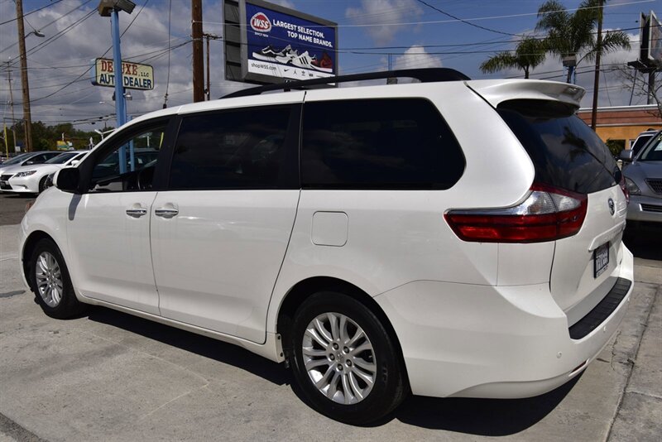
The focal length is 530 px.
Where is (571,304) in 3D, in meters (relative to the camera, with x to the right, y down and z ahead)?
(1.21, 0.42, 2.64)

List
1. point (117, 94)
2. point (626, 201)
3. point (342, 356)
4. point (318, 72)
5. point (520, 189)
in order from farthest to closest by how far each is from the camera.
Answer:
1. point (318, 72)
2. point (117, 94)
3. point (626, 201)
4. point (342, 356)
5. point (520, 189)

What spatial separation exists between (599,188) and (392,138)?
121 cm

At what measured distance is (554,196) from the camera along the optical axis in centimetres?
247

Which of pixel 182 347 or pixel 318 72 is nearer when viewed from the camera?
pixel 182 347

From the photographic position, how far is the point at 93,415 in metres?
3.16

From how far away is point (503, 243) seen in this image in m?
2.40

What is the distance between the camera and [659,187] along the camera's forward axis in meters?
6.87

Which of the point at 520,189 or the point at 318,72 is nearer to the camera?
the point at 520,189

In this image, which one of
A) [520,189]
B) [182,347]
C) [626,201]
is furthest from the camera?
[182,347]

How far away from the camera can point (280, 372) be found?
3771mm

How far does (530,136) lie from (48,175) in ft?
57.3

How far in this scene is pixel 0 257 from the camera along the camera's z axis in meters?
7.84

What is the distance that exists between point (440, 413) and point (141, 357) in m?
2.29

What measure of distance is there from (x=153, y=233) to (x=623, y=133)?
4337 cm

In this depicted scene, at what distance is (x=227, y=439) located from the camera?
2896 millimetres

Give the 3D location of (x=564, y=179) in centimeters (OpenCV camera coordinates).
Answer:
(116, -21, 262)

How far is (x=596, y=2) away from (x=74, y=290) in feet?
87.1

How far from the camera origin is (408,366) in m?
2.68

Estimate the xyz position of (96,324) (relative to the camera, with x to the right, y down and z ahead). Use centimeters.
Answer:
(-216, 95, 484)

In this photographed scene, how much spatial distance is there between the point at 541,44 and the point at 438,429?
988 inches

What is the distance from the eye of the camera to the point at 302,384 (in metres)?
3.17
